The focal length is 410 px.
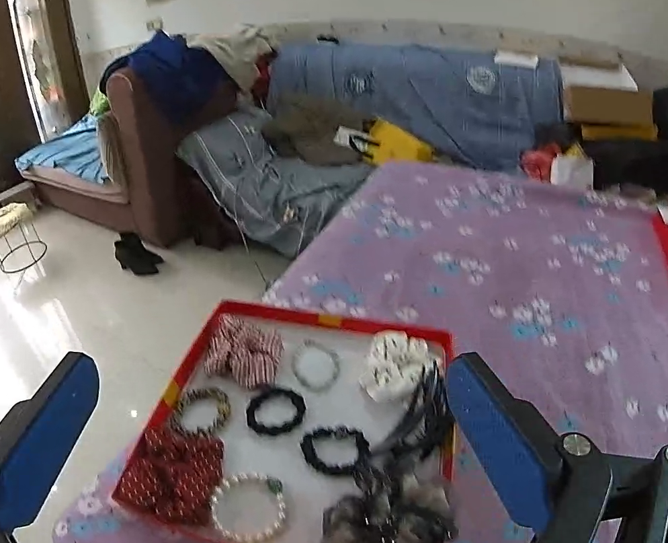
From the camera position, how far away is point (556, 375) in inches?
16.26

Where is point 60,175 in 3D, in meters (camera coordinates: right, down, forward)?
(-1.631, -0.560, 2.045)

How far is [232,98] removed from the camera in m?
1.958

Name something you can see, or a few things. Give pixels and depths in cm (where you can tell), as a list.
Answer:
- pearl bracelet (248, 508)
- red tray (330, 321): 46.1 cm

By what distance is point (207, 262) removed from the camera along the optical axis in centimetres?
191.3

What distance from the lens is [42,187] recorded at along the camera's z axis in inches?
92.81

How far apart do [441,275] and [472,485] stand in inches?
12.00

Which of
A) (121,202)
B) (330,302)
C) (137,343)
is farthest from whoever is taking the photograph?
(121,202)

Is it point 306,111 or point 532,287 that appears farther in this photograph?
point 306,111

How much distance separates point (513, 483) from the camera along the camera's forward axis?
2.99 inches

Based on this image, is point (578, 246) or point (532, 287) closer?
point (532, 287)

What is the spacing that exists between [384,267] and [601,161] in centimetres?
108.9

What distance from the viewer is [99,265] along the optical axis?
6.320 ft

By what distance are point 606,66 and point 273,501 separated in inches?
79.46

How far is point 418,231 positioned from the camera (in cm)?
65.2

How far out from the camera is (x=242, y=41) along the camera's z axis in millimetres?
1862

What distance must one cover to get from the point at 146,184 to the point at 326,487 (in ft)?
5.774

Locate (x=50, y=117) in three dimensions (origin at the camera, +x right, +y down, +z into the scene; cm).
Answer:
(-242.4, -131.1, 278.0)
